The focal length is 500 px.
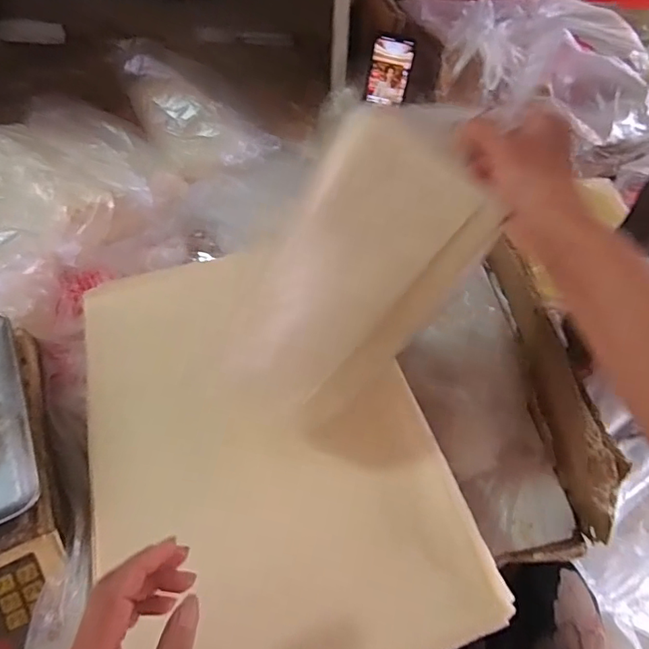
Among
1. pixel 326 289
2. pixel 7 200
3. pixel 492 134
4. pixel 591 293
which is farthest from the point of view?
pixel 7 200

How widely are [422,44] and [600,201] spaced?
1.539 ft

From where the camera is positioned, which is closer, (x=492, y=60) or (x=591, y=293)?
(x=591, y=293)

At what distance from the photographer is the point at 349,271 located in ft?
1.221

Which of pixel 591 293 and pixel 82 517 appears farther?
pixel 82 517

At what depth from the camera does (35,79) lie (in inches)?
42.41

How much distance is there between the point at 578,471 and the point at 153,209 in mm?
643

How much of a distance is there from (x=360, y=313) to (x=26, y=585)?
364 millimetres

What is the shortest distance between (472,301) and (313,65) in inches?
31.99

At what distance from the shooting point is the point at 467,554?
467 millimetres

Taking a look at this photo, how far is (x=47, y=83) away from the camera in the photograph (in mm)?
1091

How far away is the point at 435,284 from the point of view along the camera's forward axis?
0.364 meters

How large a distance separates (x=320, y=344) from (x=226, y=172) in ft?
1.652

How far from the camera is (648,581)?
74.9 cm

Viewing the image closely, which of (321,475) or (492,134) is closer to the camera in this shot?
(492,134)

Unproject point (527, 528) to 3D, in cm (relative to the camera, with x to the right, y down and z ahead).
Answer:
(22.2, 21.7, 55.9)

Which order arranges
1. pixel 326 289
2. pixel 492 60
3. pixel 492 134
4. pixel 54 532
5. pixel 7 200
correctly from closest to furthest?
pixel 492 134
pixel 326 289
pixel 54 532
pixel 7 200
pixel 492 60

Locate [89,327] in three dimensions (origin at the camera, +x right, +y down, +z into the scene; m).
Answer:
(-0.274, 0.000, 0.608)

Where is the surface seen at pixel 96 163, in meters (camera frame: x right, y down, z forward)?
(-0.320, -0.231, 0.706)

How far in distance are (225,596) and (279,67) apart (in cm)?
113.2

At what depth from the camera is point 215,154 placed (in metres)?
0.790

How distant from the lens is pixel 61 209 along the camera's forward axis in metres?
0.680

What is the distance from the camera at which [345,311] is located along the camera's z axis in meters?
0.389
